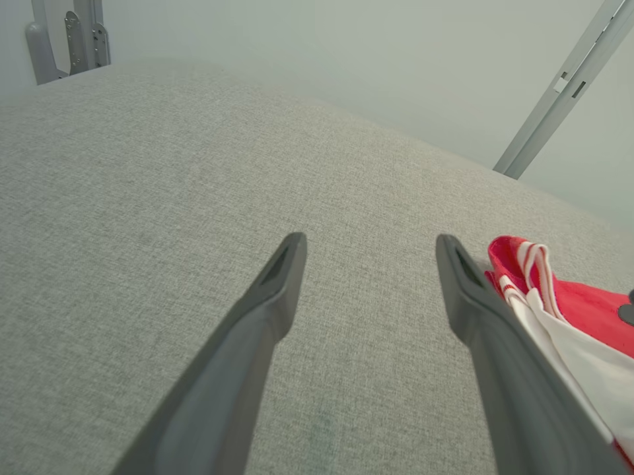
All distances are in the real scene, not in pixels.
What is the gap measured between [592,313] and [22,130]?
0.46m

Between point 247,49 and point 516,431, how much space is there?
811 millimetres

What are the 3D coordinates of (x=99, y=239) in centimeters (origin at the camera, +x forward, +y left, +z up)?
(19.2, 12.0, -0.1)

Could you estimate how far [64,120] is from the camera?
0.26 meters

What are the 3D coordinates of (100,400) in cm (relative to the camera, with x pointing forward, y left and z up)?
(14.5, 9.1, -6.8)

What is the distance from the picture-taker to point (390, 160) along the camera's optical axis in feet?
1.11

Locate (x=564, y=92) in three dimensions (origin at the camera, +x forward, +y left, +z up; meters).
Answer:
(0.585, -0.508, 0.301)

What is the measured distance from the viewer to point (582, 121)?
607mm

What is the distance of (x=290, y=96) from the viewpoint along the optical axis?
411 mm

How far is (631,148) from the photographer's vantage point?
606 millimetres

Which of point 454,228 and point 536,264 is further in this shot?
point 454,228

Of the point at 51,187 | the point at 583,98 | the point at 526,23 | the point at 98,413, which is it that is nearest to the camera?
the point at 98,413

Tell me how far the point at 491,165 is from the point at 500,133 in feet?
0.26

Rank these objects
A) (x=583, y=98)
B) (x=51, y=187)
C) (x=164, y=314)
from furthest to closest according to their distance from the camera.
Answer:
(x=583, y=98) > (x=51, y=187) > (x=164, y=314)

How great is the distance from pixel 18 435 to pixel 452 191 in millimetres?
348

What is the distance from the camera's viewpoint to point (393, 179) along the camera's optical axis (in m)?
0.31

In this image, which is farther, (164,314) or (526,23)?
(526,23)

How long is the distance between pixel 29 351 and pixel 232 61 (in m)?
0.73

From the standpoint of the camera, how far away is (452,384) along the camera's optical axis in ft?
0.58

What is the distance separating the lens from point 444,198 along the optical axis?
30.8 cm

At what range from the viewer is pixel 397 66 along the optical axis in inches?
25.25

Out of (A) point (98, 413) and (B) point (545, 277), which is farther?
(B) point (545, 277)

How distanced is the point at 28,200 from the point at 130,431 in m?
0.15
